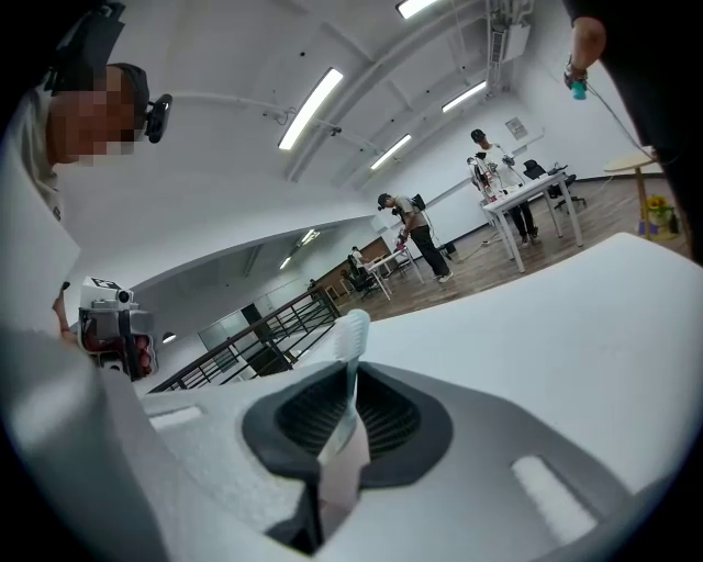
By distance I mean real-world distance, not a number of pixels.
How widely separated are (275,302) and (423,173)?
5.75 meters

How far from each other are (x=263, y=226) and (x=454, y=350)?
302.7 centimetres

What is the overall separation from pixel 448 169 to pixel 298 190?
3.95 metres

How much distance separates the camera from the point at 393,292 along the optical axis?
3.51 m

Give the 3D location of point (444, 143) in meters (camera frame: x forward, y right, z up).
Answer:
(3.364, 2.434, 3.639)

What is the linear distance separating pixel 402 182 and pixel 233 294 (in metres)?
6.02

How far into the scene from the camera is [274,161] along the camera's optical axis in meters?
2.57

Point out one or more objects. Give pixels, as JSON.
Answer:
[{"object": "pale toothbrush", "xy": [353, 336]}]

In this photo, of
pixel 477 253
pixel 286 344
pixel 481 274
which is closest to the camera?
pixel 481 274

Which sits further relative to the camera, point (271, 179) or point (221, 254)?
point (271, 179)

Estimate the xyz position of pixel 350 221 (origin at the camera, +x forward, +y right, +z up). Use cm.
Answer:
(440.5, -5.9, 159.4)

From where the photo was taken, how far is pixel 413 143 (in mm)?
3644

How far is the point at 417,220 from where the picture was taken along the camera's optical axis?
225.4 centimetres

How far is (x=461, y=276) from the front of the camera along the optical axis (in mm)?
2226

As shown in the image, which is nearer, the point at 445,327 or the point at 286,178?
the point at 445,327

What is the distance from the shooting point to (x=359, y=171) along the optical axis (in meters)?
4.21

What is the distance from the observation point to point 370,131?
2.94 m

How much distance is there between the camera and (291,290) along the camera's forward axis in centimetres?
492.5
